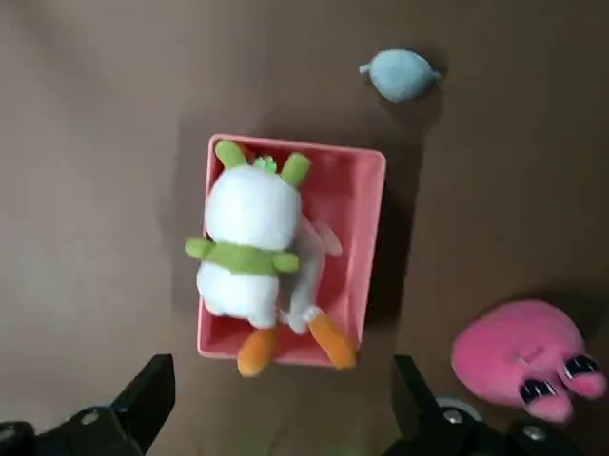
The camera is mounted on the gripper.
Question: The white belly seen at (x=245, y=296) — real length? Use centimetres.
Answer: 10.5

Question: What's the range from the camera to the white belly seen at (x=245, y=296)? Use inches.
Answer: 18.5

